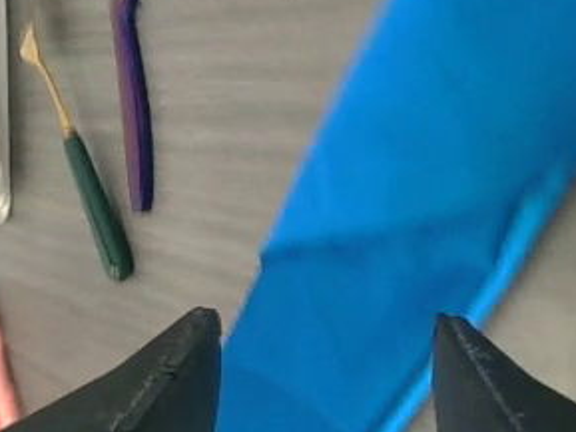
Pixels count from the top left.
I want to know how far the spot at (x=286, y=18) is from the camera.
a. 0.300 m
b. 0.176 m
a. 0.300 m
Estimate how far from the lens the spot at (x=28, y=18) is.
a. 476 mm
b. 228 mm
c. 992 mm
a. 476 mm
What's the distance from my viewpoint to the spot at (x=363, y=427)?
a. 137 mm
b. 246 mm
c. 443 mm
b. 246 mm
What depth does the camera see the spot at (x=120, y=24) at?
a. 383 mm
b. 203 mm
a. 383 mm
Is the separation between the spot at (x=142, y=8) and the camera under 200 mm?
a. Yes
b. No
b. No
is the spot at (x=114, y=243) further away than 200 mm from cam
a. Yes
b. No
a. Yes
